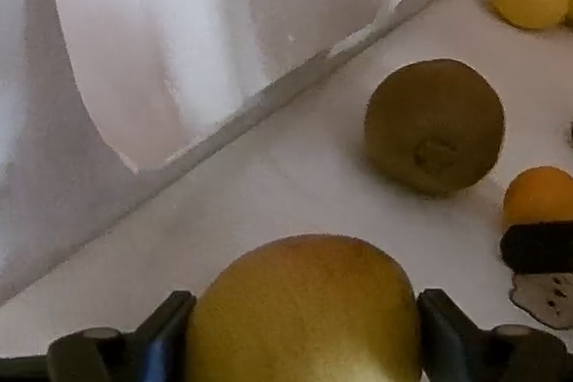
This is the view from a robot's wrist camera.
Operator: To drag the big yellow fruit at pixel (x=302, y=340) away from the kiwi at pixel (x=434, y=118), should I pull it rightward in the picture?
Robot: no
Operator: Mirror the photo across its vertical centre line. From the big yellow fruit at pixel (x=302, y=340), which way is the kiwi now, right or left?
Robot: left
Operator: If a flash went off at the camera, which object would its light reach first, the kiwi or the big yellow fruit at pixel (x=302, y=340)?
Robot: the big yellow fruit
Operator: Reading the photo as a north-up map, which of the big yellow fruit at pixel (x=302, y=340) or the kiwi would you reach first when walking in from its southern edge?
Robot: the big yellow fruit
